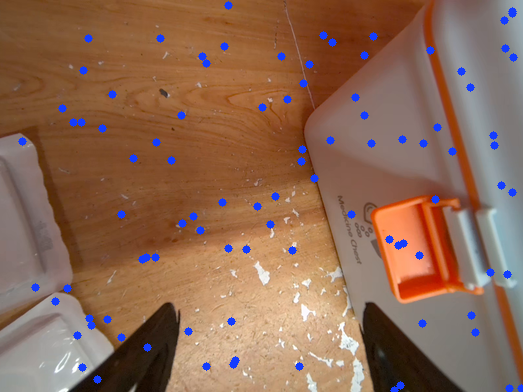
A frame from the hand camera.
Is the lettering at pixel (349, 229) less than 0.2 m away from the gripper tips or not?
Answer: yes
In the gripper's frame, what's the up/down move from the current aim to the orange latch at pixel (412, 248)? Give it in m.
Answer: 0.011 m up
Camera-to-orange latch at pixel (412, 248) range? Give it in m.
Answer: around 0.114 m
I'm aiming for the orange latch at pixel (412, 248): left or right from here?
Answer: right
